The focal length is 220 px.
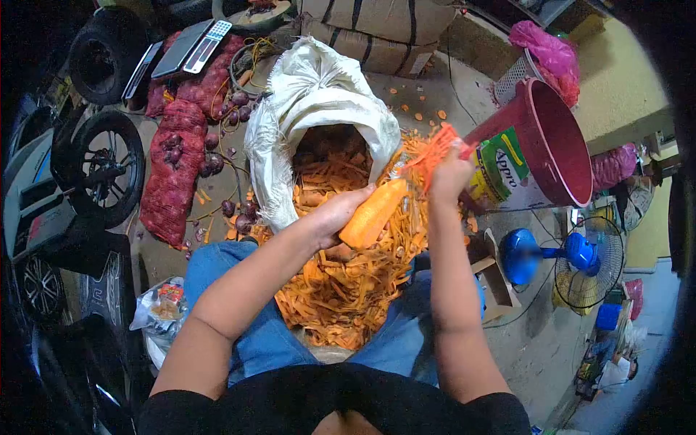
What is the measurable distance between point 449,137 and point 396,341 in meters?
0.36

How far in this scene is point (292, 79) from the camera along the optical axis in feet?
1.66

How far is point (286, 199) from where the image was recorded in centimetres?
61.2

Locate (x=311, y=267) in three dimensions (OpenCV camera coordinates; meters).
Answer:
(-0.094, 0.124, 0.605)

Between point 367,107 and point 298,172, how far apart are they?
13.07 inches

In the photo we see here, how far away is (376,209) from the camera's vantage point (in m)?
0.28

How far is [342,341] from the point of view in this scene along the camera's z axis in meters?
0.77

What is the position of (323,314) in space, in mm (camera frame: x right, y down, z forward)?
(-66, 273, 617)

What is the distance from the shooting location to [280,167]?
60.7 centimetres

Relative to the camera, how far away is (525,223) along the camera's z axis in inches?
35.73

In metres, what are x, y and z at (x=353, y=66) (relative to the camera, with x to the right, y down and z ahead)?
(0.022, -0.424, 0.499)

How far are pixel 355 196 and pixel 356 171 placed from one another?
430mm

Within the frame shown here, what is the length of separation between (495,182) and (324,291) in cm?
67.3

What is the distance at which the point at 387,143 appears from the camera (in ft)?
1.72

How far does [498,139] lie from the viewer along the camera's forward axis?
0.54m

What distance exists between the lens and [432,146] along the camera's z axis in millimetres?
302

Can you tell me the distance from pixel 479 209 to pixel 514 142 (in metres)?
0.47
